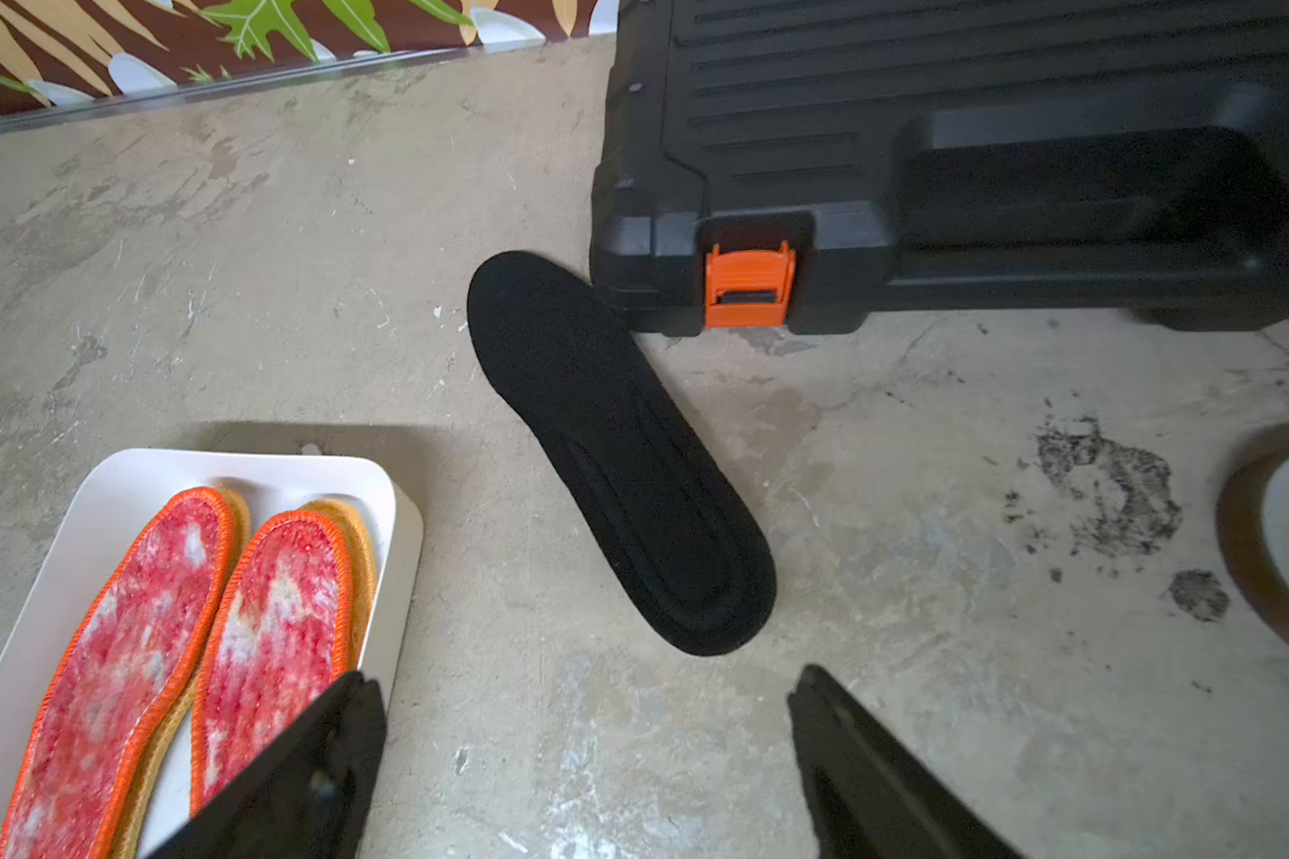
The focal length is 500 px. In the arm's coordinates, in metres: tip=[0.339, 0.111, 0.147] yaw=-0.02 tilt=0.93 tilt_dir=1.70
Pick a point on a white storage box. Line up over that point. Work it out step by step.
White storage box: at (363, 477)
Spot straight below the gripper: (641, 682)
Gap right in the picture ≈ -0.133 m
Gap up in the picture ≈ 0.084 m
Picture right, in the arm's axes = (cos(yaw), sin(yaw)) = (cos(-0.02), sin(-0.02)) = (1.000, -0.020)
Picture up, in the arm's axes = (-sin(yaw), cos(yaw)) = (0.020, 1.000)
Move = gap right * picture right + gap up * picture up = -0.133 * (1.000, -0.020) + 0.084 * (0.020, 1.000) = (-0.131, 0.087) m
Target = tip + move = (0.339, 0.111) + (-0.131, 0.087) = (0.208, 0.198) m
Length of the move = sqrt((-0.131)^2 + 0.087^2) = 0.157 m
Lined up before the move (within 0.02 m)? 0.157 >= 0.02, so no
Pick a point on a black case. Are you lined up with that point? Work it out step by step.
Black case: at (948, 144)
Spot straight below the gripper: (641, 682)
Gap right in the picture ≈ 0.137 m
Gap up in the picture ≈ 0.182 m
Picture right, in the arm's axes = (cos(yaw), sin(yaw)) = (cos(-0.02), sin(-0.02)) = (1.000, -0.020)
Picture up, in the arm's axes = (-sin(yaw), cos(yaw)) = (0.020, 1.000)
Move = gap right * picture right + gap up * picture up = 0.137 * (1.000, -0.020) + 0.182 * (0.020, 1.000) = (0.141, 0.179) m
Target = tip + move = (0.339, 0.111) + (0.141, 0.179) = (0.480, 0.290) m
Length of the move = sqrt(0.141^2 + 0.179^2) = 0.228 m
Lined up (within 0.02 m)? 0.228 >= 0.02, so no
